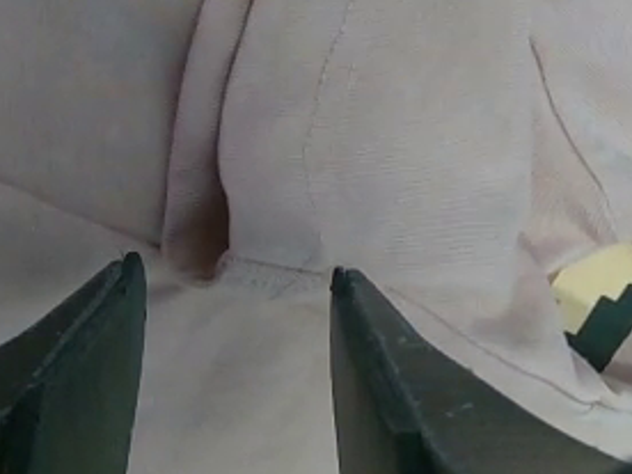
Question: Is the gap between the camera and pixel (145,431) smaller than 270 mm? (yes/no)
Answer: Yes

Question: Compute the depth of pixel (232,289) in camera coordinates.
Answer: Roughly 183 mm

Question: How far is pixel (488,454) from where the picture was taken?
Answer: Roughly 77 mm

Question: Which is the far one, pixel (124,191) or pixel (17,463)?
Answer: Pixel (124,191)

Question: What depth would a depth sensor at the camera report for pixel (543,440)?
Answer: Roughly 81 mm

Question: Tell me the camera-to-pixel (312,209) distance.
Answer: Roughly 173 mm

